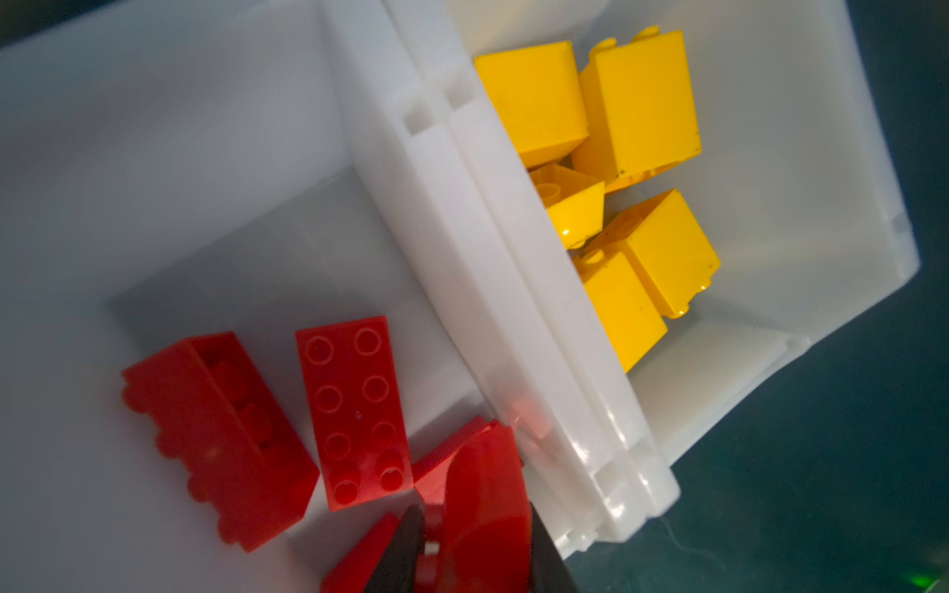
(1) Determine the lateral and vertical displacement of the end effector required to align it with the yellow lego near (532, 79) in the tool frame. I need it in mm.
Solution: 24 millimetres right, 104 millimetres up.
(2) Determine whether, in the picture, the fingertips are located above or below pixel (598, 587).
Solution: Above.
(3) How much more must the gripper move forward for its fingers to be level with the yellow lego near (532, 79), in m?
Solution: 0.078 metres.
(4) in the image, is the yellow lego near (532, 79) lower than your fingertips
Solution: No.
